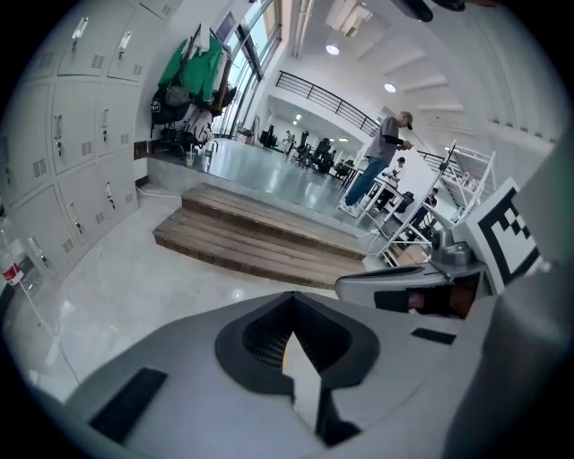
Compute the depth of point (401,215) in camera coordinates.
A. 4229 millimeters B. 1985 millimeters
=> A.
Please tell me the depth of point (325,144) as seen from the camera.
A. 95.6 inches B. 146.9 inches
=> B.
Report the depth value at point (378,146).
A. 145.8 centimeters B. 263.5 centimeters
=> A.
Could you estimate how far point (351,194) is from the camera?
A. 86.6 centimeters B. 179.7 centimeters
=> B.
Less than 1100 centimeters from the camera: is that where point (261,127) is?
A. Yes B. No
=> A.
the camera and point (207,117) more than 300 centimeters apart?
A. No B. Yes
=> A.
